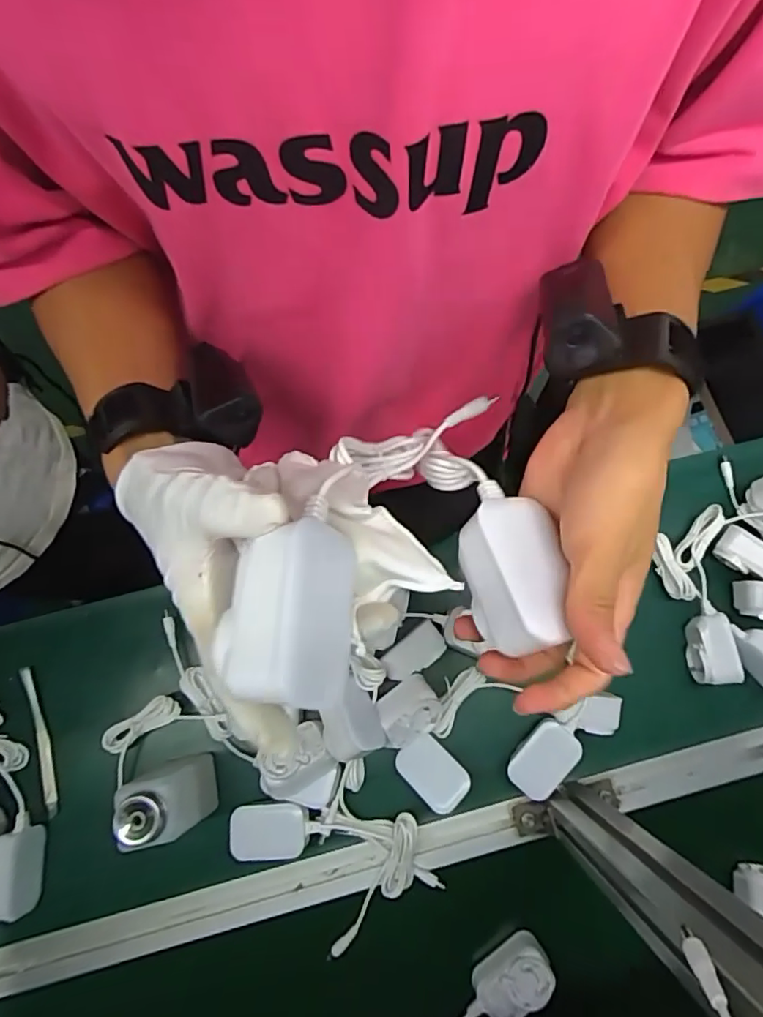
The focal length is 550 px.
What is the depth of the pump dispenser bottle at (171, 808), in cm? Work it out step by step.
Endpoints: (112, 822), (217, 787)
True size: about 9.9 cm
Size in pixels = sqrt((217 - 112)^2 + (822 - 787)^2) = 111 px
Depth = focal length * true size / size in pixels = 550 * 9.9 / 111 = 49.1 cm
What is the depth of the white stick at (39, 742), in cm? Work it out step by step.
Endpoints: (26, 667), (55, 816)
True size: about 15.2 cm
Size in pixels = sqrt((55 - 26)^2 + (816 - 667)^2) = 152 px
Depth = focal length * true size / size in pixels = 550 * 15.2 / 152 = 55.0 cm
